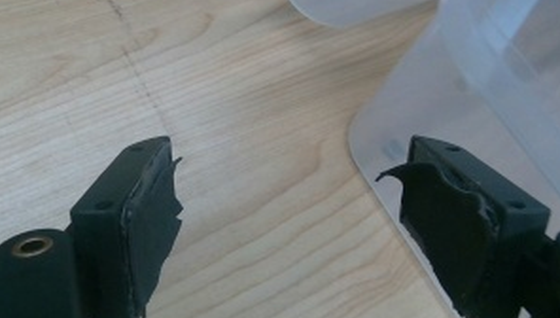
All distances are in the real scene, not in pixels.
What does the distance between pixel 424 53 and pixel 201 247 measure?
124mm

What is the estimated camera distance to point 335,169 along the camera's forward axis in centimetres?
21.7

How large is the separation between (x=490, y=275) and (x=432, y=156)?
32 millimetres

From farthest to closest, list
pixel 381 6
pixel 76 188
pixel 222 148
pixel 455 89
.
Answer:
pixel 381 6, pixel 222 148, pixel 76 188, pixel 455 89

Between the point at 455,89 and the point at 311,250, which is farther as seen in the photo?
the point at 311,250

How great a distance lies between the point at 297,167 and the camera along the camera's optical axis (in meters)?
0.21

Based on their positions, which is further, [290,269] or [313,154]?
[313,154]

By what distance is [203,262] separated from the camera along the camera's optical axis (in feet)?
0.59

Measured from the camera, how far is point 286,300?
0.600 ft

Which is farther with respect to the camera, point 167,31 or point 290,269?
point 167,31

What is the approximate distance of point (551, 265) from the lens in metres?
0.07

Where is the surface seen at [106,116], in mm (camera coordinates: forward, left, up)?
(196, 84, 21)

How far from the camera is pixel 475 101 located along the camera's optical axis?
14.7 cm

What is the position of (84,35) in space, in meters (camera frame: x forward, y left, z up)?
(0.210, 0.102, 0.064)

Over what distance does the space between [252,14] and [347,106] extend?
0.08m

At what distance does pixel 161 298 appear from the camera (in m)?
0.17

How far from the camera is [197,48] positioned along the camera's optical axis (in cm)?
22.5

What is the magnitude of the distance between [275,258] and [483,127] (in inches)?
4.02

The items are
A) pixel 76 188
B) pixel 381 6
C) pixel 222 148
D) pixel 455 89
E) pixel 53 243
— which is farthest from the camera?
pixel 381 6

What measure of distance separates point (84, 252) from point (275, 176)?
0.450 feet

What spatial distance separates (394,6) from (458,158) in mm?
159

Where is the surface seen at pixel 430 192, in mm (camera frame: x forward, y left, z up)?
(99, -36, -8)

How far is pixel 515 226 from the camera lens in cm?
7.7
